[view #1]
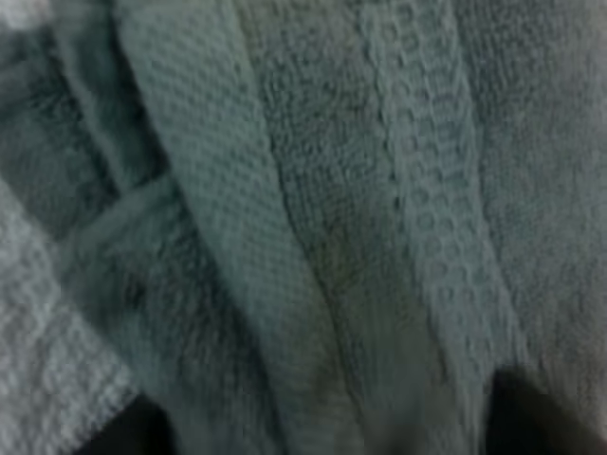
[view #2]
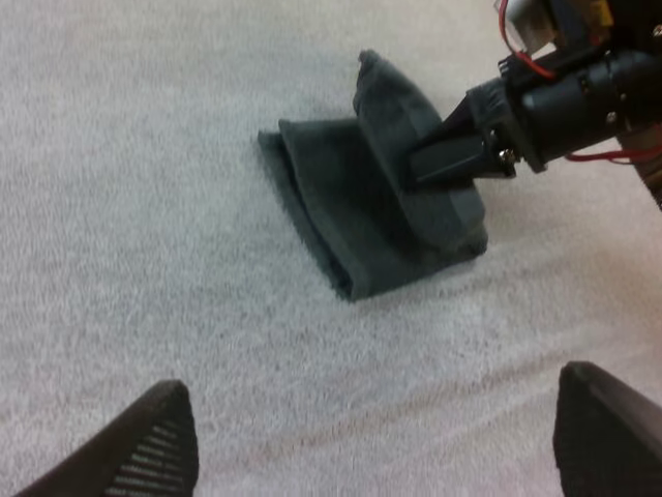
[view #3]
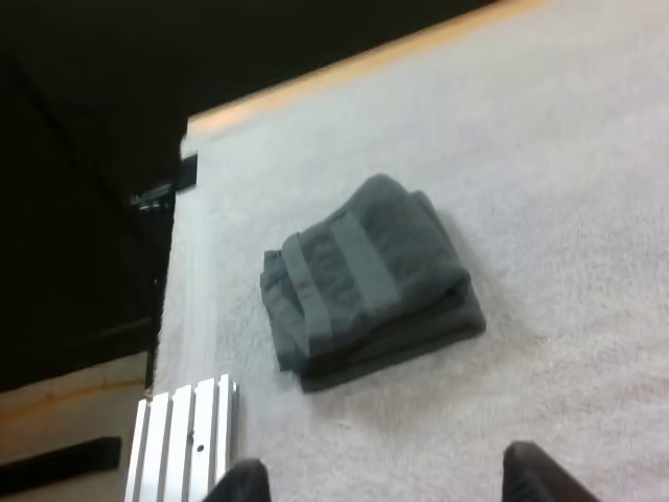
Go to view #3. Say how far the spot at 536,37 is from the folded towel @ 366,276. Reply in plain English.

Best guess: 37 cm.

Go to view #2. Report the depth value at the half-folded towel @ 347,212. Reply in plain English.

It's roughly 46 cm from the lens.

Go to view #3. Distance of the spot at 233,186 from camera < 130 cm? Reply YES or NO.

YES.

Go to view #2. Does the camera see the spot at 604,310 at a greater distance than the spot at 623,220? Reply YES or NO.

NO.

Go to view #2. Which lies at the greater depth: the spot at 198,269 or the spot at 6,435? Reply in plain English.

It's the spot at 198,269.

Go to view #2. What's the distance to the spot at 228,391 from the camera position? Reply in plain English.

The camera is 36 cm from the spot at 228,391.

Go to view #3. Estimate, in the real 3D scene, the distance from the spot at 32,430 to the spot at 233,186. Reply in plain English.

About 120 cm.

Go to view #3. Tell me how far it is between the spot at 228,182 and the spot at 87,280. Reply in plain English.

approx 89 cm

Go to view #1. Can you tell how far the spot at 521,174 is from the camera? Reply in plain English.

It's 14 cm away.

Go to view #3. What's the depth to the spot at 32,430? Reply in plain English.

155 cm.

